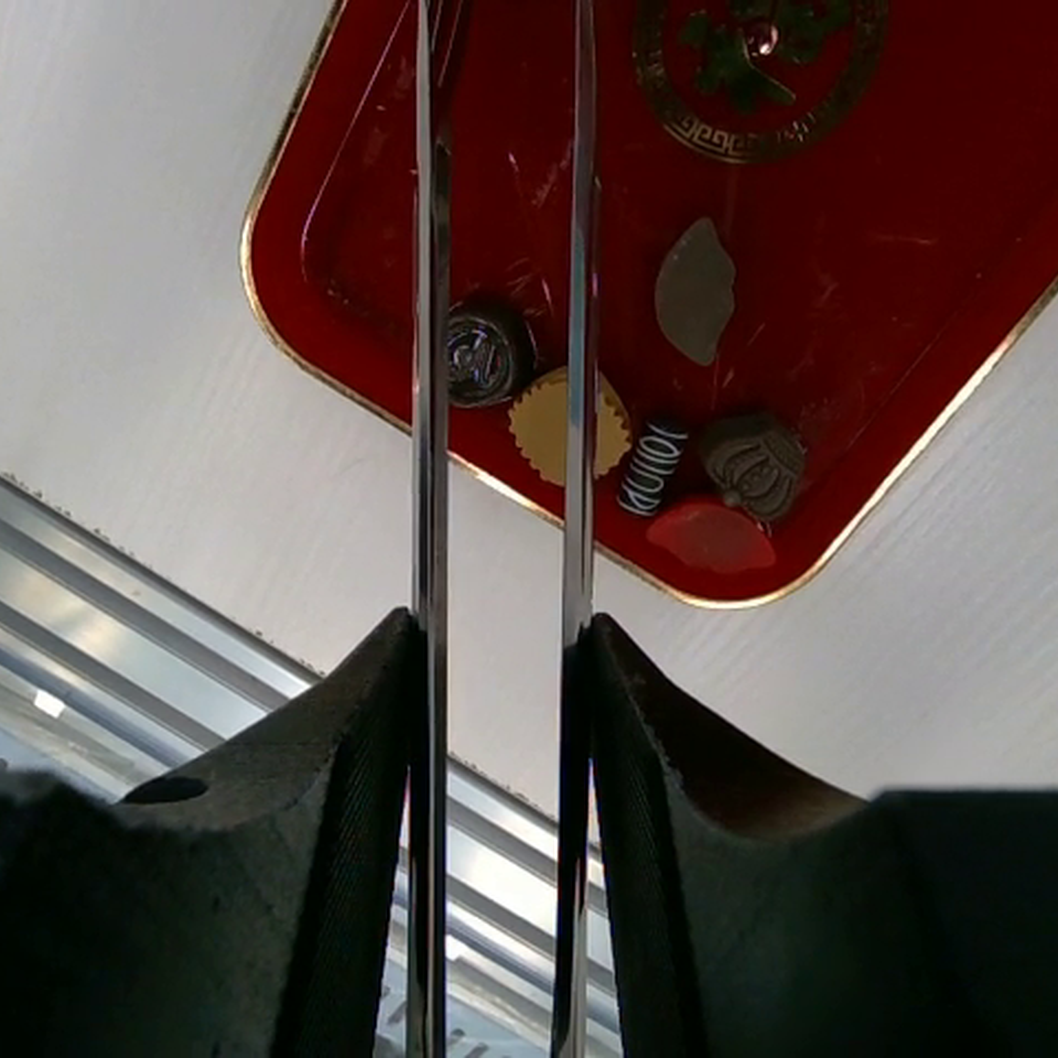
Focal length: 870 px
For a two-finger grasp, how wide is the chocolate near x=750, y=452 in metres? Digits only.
0.022
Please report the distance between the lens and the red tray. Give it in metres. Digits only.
0.200
